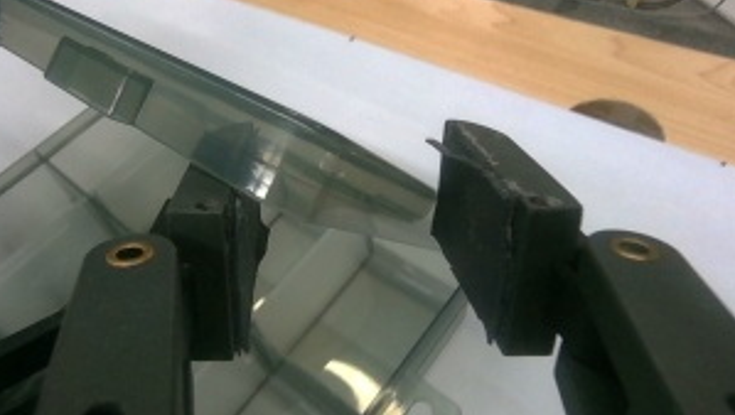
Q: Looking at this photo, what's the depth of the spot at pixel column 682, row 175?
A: approx. 25.1 centimetres
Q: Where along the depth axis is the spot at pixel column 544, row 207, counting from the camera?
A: approx. 7.6 centimetres
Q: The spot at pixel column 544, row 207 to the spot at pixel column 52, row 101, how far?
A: approx. 34.2 centimetres
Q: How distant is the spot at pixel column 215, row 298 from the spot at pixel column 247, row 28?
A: approx. 31.2 centimetres
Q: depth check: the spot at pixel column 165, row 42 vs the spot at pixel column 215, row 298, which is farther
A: the spot at pixel column 165, row 42
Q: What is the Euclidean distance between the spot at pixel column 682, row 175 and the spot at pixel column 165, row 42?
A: approx. 31.1 centimetres
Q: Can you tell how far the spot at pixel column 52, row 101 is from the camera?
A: approx. 32.2 centimetres
